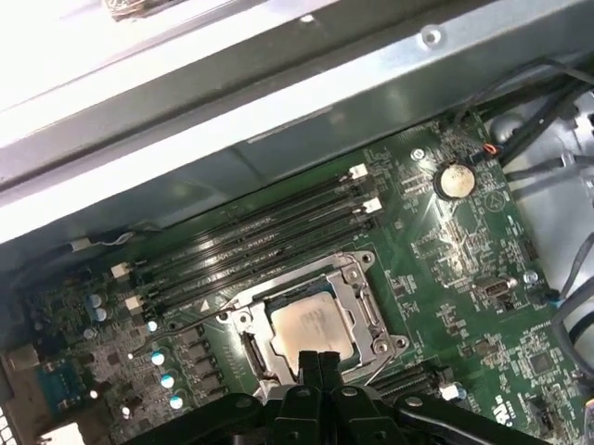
- Across, is the coin battery bigger than 1.3 cm? Reply YES or NO.
= YES
- Depth of the cpu cover from the viewer, in cm?
= 21.8
